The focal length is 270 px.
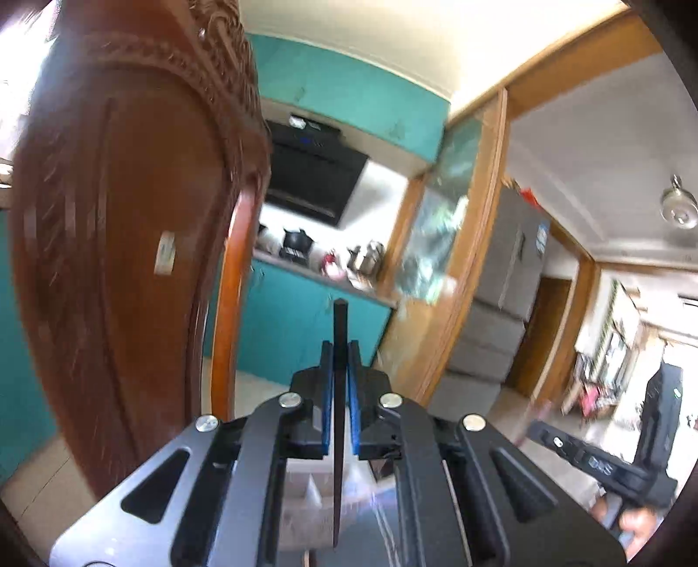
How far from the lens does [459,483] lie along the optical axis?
5.3 cm

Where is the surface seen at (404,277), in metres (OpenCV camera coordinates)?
(0.435, -0.024, 1.691)

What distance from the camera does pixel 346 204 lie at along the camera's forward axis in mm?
1871

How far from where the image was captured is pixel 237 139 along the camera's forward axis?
8.56 inches

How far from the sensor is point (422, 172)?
1873 mm

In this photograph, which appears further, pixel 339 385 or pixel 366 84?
pixel 366 84

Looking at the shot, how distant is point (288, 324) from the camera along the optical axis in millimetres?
1546

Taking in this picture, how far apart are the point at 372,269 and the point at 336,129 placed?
1.05 metres

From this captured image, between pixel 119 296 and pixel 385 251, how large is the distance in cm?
204.5

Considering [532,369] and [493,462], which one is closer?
[493,462]

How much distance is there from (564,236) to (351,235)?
2.95m

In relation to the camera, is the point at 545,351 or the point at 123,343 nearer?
the point at 123,343

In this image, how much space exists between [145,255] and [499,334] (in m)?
1.93

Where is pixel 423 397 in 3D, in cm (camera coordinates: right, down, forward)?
(36.9, 49.8, 102.8)

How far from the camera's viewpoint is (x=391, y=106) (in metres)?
1.56

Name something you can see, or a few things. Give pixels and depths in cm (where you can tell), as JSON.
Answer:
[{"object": "dark brown chopstick", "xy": [338, 392]}, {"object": "white utensil basket", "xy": [305, 493], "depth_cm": 28.9}]

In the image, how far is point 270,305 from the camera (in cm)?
152.3

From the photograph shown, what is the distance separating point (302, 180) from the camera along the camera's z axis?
1.78 meters
